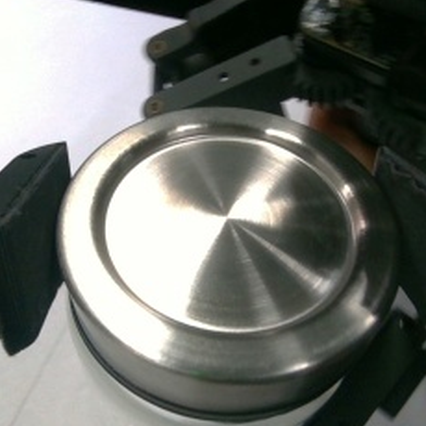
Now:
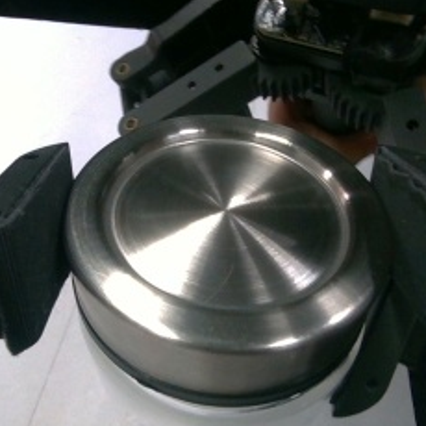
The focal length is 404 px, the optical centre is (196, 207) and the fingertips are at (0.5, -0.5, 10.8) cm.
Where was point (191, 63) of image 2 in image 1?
[229, 52]
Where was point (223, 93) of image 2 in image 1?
[254, 90]
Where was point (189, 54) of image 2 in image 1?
[230, 42]
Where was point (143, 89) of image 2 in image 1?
[176, 72]
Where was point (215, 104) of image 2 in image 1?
[245, 101]
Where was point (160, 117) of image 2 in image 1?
[184, 105]
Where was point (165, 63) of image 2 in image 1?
[203, 48]
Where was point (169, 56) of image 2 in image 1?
[207, 40]
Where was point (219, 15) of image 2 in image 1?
[266, 4]
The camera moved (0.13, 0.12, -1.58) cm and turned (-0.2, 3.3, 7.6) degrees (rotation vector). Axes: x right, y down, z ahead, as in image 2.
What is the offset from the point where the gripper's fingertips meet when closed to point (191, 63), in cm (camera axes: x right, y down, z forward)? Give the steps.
Match in image 1: (229, 52)
Lens distortion: small
Without the rotation = (229, 52) rotated by (0.2, -3.3, -7.6) degrees = (185, 49)
Disparity in y = 49 − 63 = -14 px
Pixels from centre = 49 − 207 = -158 px
Depth = (focal length × move down − pixels from centre × move ahead) / disparity = (404 × 0.12 − (-158) × (-1.58)) / (-14) = (48.48 − 249.64) / (-14) = -201.16 / (-14) = 14.4 cm
Right of the camera = (x − centre x) × depth / focal length = (191 − 196) × 14.4 / 404 = -0.2 cm
Down from the camera = (y − centre y) × depth / focal length = (63 − 207) × 14.4 / 404 = -5.1 cm
From the fingertips = (right, down, depth) − fingertips = (-0.2, -5.1, 14.4) − (0.5, -0.5, 10.8) = (-0.7, -4.6, 3.6) cm
If I closed now, would that point be between the fingertips? no
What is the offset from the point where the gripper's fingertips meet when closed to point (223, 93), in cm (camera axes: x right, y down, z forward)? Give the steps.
Match in image 1: (254, 90)
Lens distortion: small
Without the rotation = (254, 90) rotated by (0.2, -3.3, -7.6) degrees = (215, 84)
Disparity in y = 84 − 93 = -9 px, too small to triangulate
Depth ≈ 13.0 cm
Right of the camera = (x − centre x) × depth / focal length = (223 − 196) × 13.0 / 404 = 0.9 cm
Down from the camera = (y − centre y) × depth / focal length = (93 − 207) × 13.0 / 404 = -3.7 cm
From the fingertips = (right, down, depth) − fingertips = (0.9, -3.7, 13.0) − (0.5, -0.5, 10.8) = (0.4, -3.2, 2.2) cm
If I closed now, would that point be between the fingertips? no
